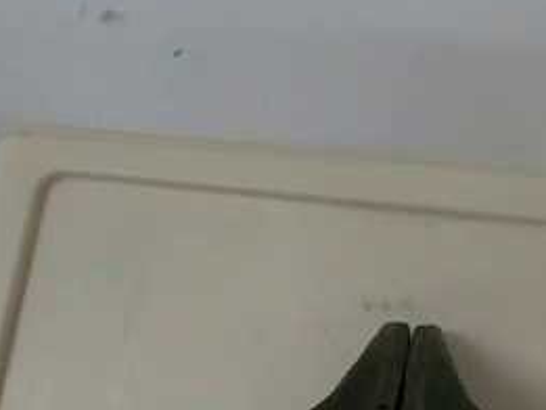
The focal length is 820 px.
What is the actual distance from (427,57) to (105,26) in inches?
6.75

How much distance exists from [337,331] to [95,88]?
1.071 feet

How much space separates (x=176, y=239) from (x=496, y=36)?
30.3 centimetres

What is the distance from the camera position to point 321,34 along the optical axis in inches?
17.27

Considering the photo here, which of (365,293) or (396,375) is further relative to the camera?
(365,293)

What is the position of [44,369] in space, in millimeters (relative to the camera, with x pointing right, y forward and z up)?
(-41, 163, -31)

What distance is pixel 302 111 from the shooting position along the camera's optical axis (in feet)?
1.404

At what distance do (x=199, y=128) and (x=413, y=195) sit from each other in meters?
0.288

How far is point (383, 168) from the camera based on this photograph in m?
0.159

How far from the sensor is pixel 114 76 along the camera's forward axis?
0.453 meters

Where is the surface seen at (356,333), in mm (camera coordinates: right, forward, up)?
(16, 153, -24)

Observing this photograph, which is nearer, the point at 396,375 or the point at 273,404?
the point at 396,375

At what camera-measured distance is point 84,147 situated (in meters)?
0.172

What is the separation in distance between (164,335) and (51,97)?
0.320 metres

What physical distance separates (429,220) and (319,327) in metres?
0.029

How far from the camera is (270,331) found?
15.7 centimetres

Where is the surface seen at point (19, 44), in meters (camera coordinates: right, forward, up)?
(-0.130, 0.469, 0.084)

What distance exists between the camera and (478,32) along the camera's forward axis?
1.386 feet

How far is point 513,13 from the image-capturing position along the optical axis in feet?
1.383

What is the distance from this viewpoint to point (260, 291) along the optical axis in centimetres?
15.9
